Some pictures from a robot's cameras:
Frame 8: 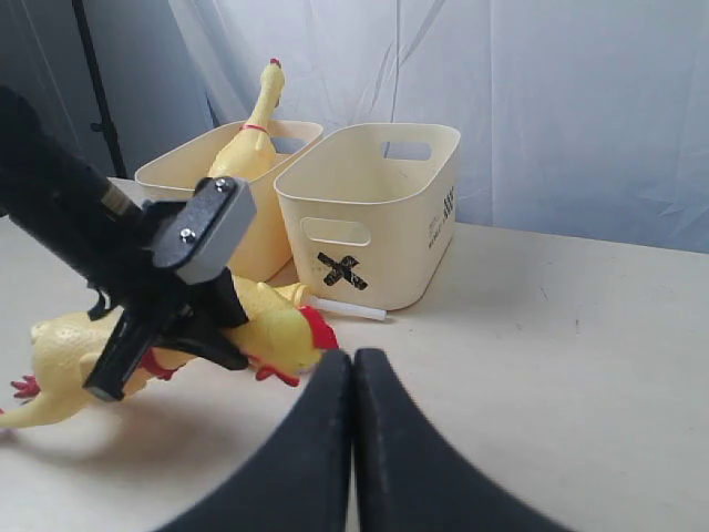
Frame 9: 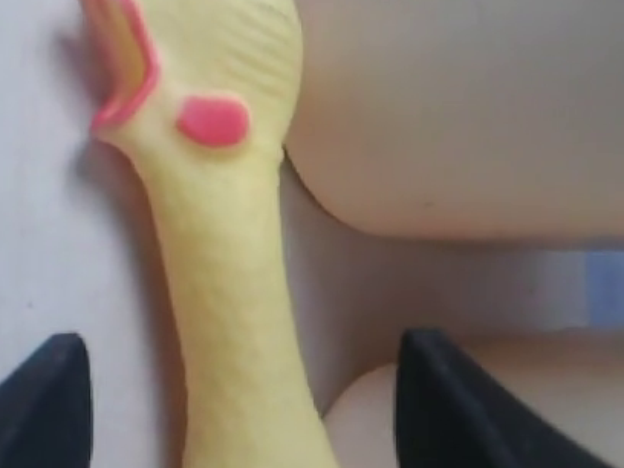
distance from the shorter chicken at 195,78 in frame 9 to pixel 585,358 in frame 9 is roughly 12.4 centimeters
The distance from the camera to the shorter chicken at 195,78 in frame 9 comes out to 15.9 centimeters.
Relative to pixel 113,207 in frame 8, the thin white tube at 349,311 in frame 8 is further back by 27.6 centimeters.
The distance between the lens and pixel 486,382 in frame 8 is 51.0 centimeters.
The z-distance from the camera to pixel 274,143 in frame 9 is 17.1 centimeters.
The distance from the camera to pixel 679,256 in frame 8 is 65.0 centimeters.
